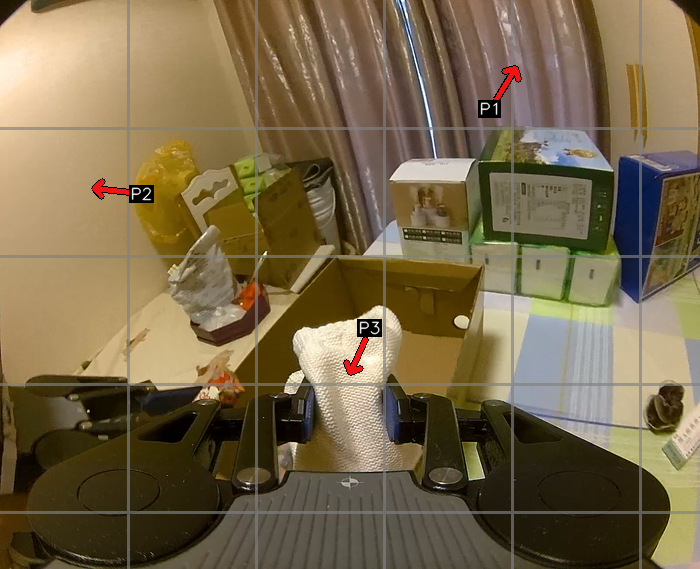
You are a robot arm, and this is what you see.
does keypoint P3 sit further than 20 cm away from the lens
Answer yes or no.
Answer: no
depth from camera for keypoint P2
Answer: 109.9 cm
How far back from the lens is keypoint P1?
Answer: 93.1 cm
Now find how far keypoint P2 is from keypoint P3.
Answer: 160.1 cm
